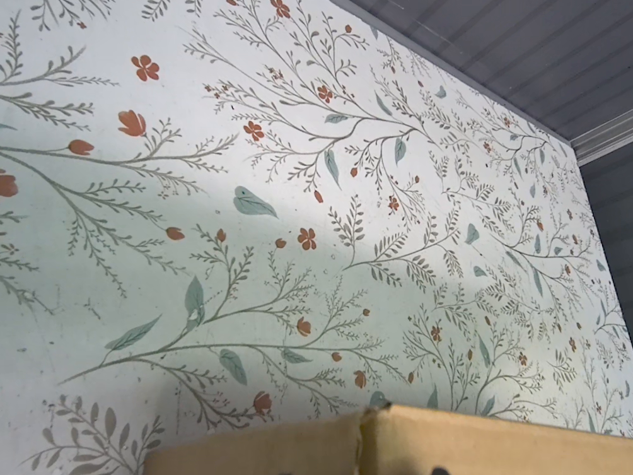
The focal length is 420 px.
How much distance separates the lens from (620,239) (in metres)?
0.716

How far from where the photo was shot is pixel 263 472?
0.118 metres

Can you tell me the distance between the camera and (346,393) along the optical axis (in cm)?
28.5

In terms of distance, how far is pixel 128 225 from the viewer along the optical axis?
241 mm

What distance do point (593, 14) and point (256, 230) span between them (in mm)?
518

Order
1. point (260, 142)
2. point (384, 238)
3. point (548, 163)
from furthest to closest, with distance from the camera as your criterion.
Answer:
point (548, 163) → point (384, 238) → point (260, 142)

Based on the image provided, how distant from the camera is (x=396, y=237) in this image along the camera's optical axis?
0.367 meters

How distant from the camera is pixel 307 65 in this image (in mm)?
369

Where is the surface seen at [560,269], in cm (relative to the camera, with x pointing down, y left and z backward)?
(4.1, -33.2, -54.4)

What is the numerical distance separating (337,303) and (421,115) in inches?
9.60

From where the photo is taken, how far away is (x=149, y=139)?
265 millimetres

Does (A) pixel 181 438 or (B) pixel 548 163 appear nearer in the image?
(A) pixel 181 438

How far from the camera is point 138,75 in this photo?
0.274 meters

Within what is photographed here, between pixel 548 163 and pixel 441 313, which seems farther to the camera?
pixel 548 163

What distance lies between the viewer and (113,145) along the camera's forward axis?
0.251m

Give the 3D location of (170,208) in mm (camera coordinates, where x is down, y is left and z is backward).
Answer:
(-15, 83, -258)

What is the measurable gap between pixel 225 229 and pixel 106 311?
8.0 centimetres

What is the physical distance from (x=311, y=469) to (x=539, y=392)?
416mm

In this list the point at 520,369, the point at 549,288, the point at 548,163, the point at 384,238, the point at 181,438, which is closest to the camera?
the point at 181,438

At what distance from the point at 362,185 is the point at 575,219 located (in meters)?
0.453

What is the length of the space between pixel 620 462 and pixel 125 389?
0.218 metres

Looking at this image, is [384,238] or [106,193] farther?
[384,238]

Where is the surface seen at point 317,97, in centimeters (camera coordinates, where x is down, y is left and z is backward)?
(-10.9, -0.3, -36.3)
